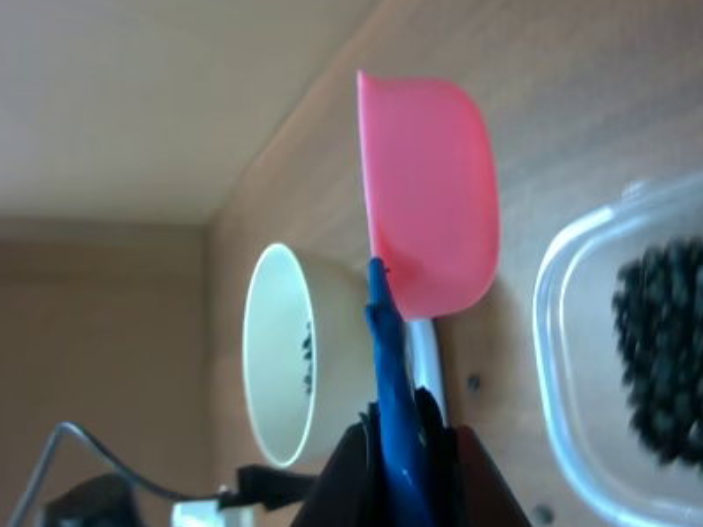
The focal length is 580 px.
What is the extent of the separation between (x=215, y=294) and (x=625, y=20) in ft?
3.05

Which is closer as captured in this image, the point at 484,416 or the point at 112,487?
the point at 484,416

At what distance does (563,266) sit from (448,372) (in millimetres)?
206

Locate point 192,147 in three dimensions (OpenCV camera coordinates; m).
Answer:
(-0.221, -0.164, 0.834)

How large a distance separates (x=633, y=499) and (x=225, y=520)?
0.32 m

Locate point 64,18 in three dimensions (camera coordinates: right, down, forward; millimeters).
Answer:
(-262, -227, 552)

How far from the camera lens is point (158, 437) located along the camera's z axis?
1.09m

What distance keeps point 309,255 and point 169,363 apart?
0.79 metres

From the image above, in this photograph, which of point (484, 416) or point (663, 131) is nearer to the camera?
point (663, 131)

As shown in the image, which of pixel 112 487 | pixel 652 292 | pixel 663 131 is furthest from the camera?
pixel 112 487

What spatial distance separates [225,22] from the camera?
56.8 cm

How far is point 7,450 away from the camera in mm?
999

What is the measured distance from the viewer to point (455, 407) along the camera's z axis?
40.9 centimetres

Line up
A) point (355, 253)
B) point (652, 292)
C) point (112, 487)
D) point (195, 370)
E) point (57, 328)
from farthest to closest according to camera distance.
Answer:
point (195, 370) → point (57, 328) → point (355, 253) → point (112, 487) → point (652, 292)

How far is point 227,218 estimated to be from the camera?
3.378 ft

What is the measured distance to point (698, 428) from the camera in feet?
0.67

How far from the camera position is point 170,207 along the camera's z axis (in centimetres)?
106.1

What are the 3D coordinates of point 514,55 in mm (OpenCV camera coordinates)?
(105, -134, 354)

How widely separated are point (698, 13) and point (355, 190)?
363 millimetres

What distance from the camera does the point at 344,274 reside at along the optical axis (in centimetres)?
43.1

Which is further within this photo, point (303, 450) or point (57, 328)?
point (57, 328)

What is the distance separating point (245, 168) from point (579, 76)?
686mm

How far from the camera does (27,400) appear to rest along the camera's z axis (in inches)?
40.33
